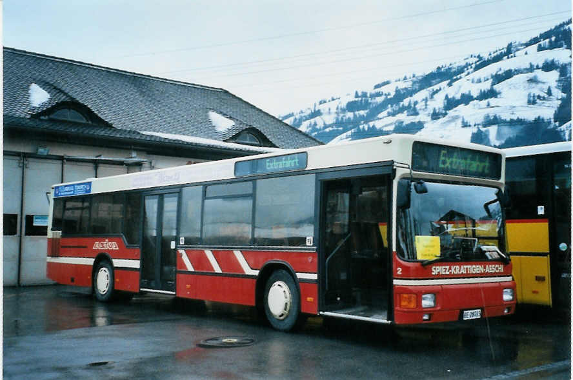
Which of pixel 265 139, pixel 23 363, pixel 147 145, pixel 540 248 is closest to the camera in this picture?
pixel 23 363

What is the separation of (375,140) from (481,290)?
8.16 feet

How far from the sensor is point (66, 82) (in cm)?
2817

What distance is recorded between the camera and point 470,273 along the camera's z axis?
9.29m

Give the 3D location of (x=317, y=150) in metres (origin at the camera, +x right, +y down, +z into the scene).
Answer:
(0.46, -0.61, 10.52)

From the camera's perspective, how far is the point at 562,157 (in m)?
11.8

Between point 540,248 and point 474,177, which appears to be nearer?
point 474,177

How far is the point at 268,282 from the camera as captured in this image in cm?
1123

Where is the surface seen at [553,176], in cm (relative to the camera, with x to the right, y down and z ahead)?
(453, -23, 1177)

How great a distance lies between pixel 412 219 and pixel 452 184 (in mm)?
1040

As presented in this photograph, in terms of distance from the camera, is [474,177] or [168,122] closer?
[474,177]

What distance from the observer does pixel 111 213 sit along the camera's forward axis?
1562cm

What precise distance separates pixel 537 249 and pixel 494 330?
1.64 meters

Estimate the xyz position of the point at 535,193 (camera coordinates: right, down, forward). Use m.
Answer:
(4.26, 0.07, 11.91)

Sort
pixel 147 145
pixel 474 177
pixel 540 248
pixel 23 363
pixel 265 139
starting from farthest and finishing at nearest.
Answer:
pixel 265 139, pixel 147 145, pixel 540 248, pixel 474 177, pixel 23 363

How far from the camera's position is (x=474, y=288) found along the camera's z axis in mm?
9289

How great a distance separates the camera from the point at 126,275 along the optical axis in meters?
14.9

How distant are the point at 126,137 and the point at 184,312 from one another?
11.2 metres

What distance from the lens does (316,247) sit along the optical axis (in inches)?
404

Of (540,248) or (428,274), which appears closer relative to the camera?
(428,274)

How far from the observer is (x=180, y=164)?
25.3m

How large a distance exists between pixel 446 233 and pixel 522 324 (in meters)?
3.81

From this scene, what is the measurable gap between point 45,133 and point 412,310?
1640cm
